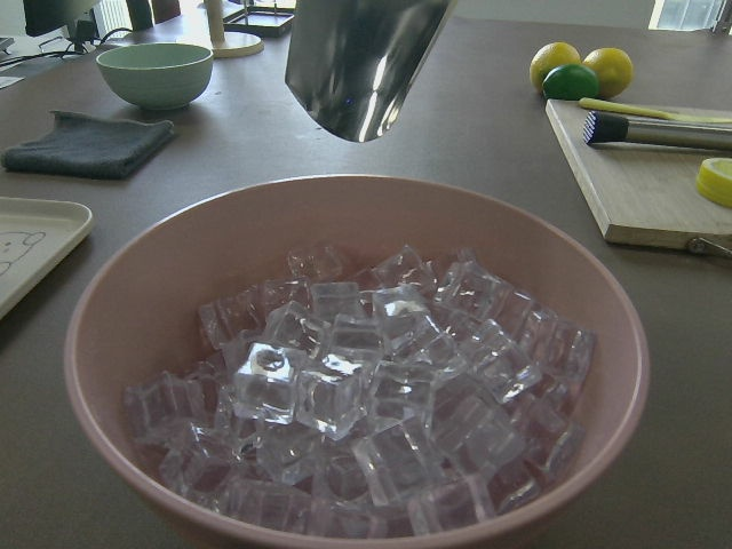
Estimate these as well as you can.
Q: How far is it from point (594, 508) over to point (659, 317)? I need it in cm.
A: about 16.1 centimeters
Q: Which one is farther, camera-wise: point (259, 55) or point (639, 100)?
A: point (259, 55)
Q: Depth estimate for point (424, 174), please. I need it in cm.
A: about 51.4 centimeters
